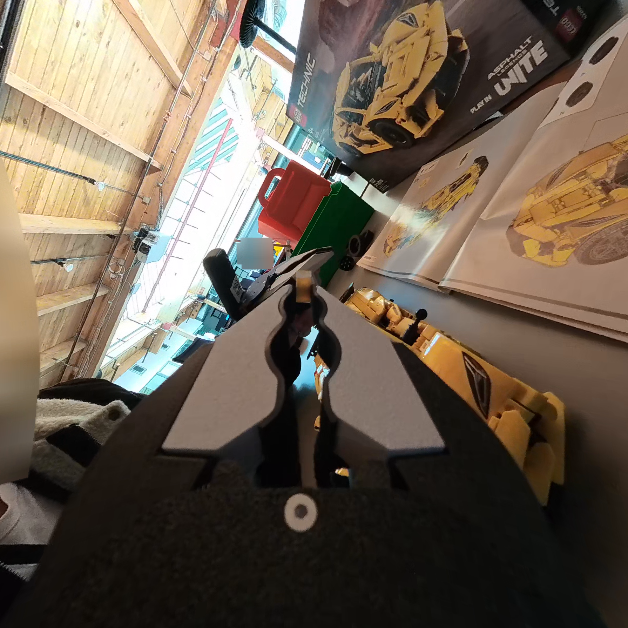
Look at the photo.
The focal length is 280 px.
### depth from camera for the surface at column 146, row 110
Answer in metres. Leave out the unit.
4.200

### Which would the camera see as farther away: the surface at column 116, row 148 or the surface at column 625, row 389?
surface at column 116, row 148

### Give me the depth of the surface at column 599, row 27. Answer in metres. Leave out the unit.
0.256

### Taking depth into account, what's the distance between the surface at column 102, row 454 and the surface at column 146, row 110 in metres? Leave out the unit.
5.715

### I want to know how far the surface at column 90, row 267 is from the camera. Answer in metres. Leave out the unit.
4.776

### Give the 3D distance separating the surface at column 625, row 389 and the surface at column 116, row 148. Answer in metres. Leave out the unit.
5.411

### Estimate how far from the lens the surface at column 399, row 158 is. Answer in metres. Leave out the unit.
0.503

